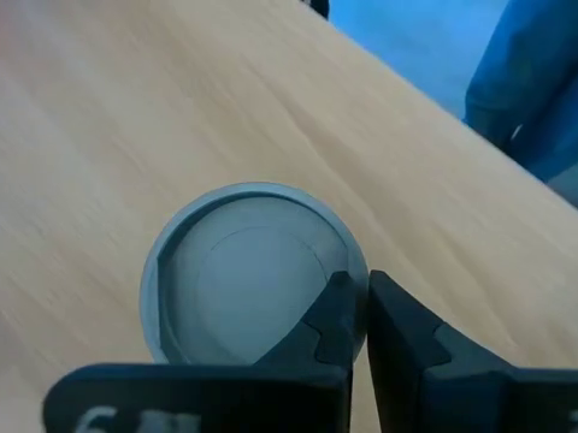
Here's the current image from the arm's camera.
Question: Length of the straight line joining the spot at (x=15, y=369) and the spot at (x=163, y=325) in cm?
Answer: 25.8 cm.

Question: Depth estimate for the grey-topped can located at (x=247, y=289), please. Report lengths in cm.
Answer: 11.8 cm.

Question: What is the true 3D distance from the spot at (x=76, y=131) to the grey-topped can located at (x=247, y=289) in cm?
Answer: 12.9 cm.

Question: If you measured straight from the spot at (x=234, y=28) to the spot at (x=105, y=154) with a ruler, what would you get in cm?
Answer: 9.3 cm.

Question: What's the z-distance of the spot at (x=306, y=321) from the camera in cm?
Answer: 7.3 cm.

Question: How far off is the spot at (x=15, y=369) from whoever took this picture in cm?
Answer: 29.8 cm.

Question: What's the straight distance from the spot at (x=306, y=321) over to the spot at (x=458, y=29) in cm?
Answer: 152.6 cm.

